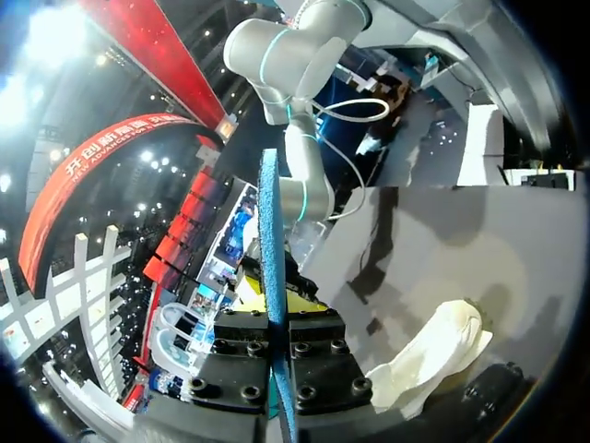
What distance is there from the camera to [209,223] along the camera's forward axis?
658.3 centimetres

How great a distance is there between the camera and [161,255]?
6.09 meters

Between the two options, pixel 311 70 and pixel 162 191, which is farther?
pixel 162 191

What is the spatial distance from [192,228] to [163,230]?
116.6 centimetres

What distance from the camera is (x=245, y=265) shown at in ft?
0.85

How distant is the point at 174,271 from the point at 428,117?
8.01 metres

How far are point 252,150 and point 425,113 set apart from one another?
7.592 ft

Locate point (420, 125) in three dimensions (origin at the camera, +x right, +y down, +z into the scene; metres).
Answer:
(1.681, -1.209, 1.830)

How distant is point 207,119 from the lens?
525.6 centimetres

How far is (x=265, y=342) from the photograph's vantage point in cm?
7.1

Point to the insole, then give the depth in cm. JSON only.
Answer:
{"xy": [270, 267], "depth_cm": 7.9}

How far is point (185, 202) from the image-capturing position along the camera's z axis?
6.41 meters

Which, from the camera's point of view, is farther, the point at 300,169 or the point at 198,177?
the point at 198,177

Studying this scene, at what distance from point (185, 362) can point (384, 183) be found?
6.07 m

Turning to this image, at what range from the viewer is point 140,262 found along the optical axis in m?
5.74

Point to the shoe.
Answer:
(432, 355)

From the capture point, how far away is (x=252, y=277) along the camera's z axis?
227mm

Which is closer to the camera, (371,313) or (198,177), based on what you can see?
(371,313)

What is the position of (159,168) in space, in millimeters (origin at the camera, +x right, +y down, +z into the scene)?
(-3955, -1612, 4941)
